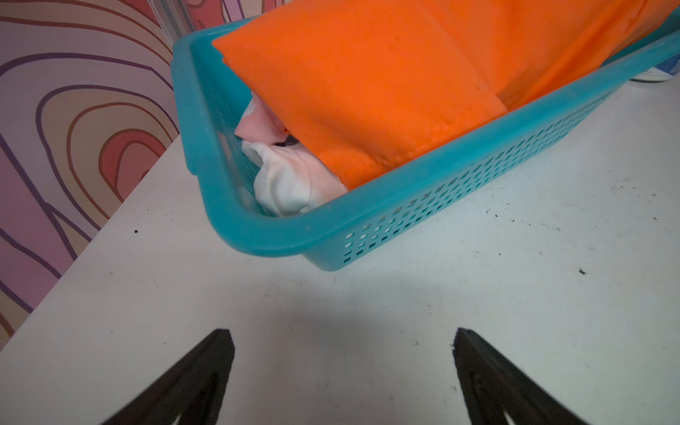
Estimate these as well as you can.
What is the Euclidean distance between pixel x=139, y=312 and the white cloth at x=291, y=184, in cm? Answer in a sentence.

The 3D distance between pixel x=139, y=312 and the white cloth at x=291, y=184 comes to 16 centimetres.

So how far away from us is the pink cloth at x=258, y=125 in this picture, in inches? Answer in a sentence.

From the lens, the pink cloth at x=258, y=125 is about 8 inches away.

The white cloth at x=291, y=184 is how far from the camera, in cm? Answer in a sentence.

In this image, the depth of the white cloth at x=291, y=184 is roughly 14 centimetres.

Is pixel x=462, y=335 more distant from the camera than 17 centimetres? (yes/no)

no

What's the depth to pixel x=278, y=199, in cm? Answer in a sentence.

Pixel x=278, y=199 lies at roughly 14 centimetres from the camera.

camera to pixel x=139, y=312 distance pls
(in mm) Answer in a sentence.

The range from the camera to pixel x=139, y=312 is 181 millimetres.

